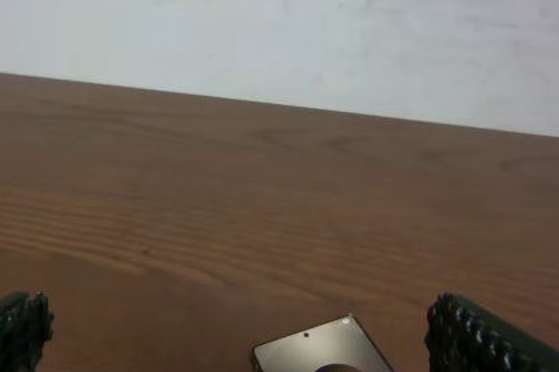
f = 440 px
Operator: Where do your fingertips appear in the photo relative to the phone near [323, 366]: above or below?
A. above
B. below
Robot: A
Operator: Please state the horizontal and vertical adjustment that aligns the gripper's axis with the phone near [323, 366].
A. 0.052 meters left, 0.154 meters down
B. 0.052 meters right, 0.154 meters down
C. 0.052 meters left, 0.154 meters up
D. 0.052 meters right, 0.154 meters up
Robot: B
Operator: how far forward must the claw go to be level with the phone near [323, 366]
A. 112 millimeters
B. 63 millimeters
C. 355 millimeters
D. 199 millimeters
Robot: A
